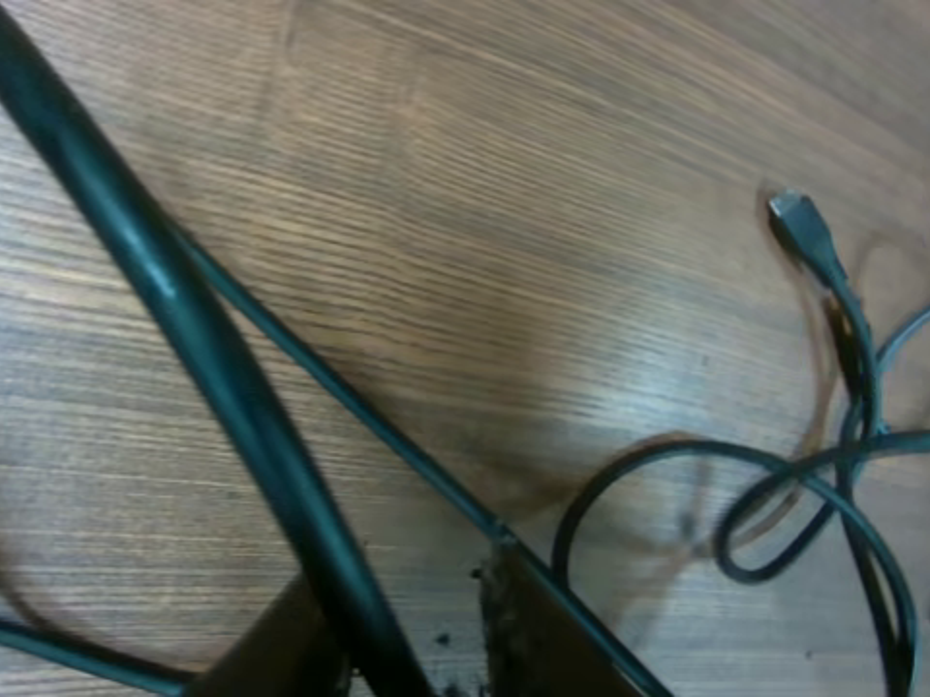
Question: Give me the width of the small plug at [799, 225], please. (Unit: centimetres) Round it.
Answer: 2 centimeters

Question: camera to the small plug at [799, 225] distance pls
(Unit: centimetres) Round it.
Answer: 25 centimeters

